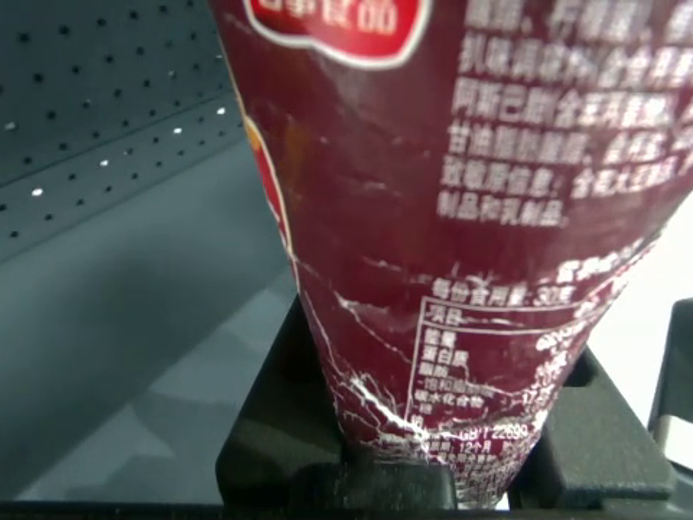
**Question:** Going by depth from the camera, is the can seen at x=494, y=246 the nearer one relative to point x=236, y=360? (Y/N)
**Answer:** Y

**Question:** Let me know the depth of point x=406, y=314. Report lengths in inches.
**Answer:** Approximately 2 in

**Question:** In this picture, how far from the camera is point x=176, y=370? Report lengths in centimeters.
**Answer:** Approximately 31 cm

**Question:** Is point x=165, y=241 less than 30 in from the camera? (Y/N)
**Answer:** Y

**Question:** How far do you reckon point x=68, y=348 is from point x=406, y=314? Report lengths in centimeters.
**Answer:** Approximately 32 cm

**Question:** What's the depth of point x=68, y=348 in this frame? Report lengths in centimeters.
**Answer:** Approximately 31 cm

